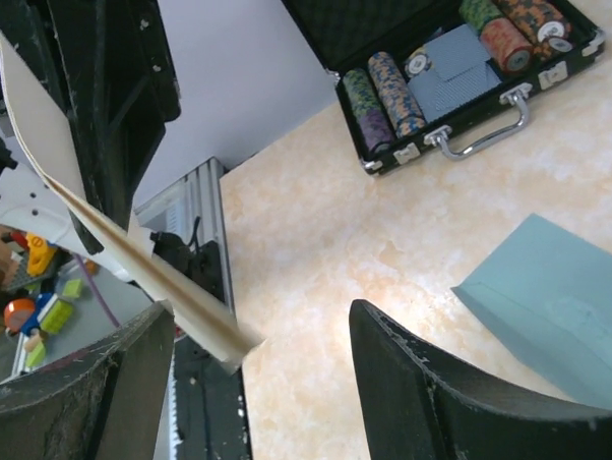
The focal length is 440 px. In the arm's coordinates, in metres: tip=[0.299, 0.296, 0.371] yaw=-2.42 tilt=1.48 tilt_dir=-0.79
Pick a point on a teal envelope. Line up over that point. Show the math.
Teal envelope: pixel (604, 330)
Where the gripper would land: (473, 454)
Offset right in the picture ~ 0.134 m
Offset up in the picture ~ 0.089 m
Picture right, in the arm's axes = (cos(yaw), sin(yaw)) = (cos(-2.42), sin(-2.42)) = (-0.751, -0.661)
Picture up, in the arm's axes = (-sin(yaw), cos(yaw)) = (0.661, -0.751)
Move = offset right * picture right + offset up * picture up = 0.134 * (-0.751, -0.661) + 0.089 * (0.661, -0.751) = (-0.042, -0.155) m
Goal = tip + move = (0.299, 0.296) + (-0.042, -0.155) = (0.257, 0.141) m
Length of the move = sqrt((-0.042)**2 + (-0.155)**2) = 0.161 m
Lined up before moving (within 0.02 m)? 0.161 >= 0.02, so no
